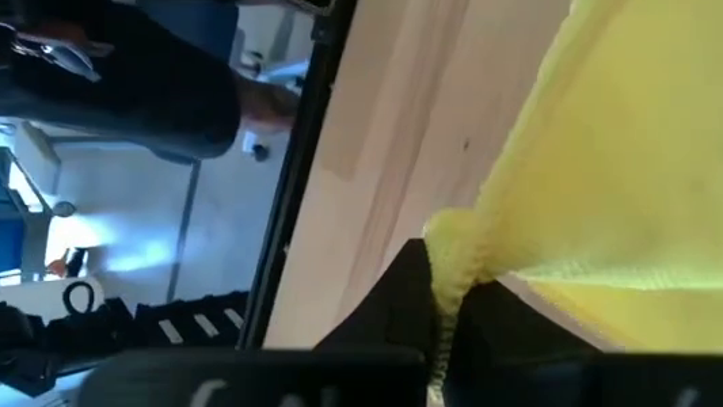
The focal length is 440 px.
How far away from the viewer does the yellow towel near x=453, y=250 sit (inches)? 3.7 in.
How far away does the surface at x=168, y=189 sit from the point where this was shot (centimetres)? 223.2 cm.
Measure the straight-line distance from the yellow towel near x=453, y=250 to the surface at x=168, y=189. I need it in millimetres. 2351 mm.
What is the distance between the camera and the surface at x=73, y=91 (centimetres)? 56.6 cm.
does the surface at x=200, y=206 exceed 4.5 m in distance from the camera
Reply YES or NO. NO.
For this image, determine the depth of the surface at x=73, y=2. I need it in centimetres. 54.2 cm.
